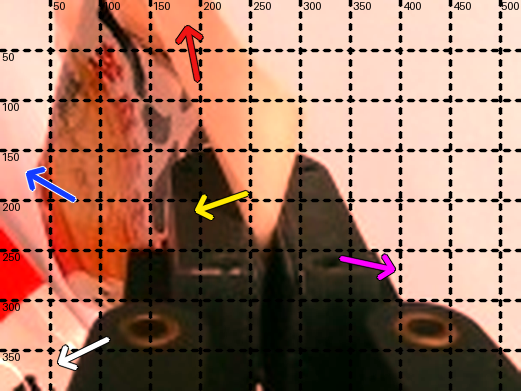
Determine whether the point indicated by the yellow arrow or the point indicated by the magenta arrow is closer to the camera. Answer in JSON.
{"estimate": "point indicated by the yellow arrow"}
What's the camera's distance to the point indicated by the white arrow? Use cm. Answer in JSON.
{"estimate_cm": 27.0}
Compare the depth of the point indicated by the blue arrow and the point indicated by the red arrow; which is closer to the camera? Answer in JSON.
{"estimate": "point indicated by the red arrow"}
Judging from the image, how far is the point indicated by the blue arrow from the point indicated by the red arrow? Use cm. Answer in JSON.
{"estimate_cm": 21.1}
